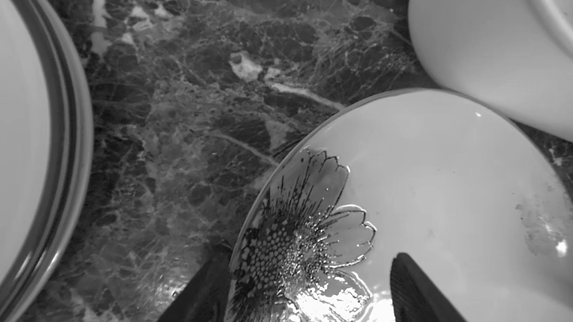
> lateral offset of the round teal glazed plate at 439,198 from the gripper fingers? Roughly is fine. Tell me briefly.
From here, 7 centimetres right.
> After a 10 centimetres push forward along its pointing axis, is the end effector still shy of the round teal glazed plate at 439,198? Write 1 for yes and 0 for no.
0
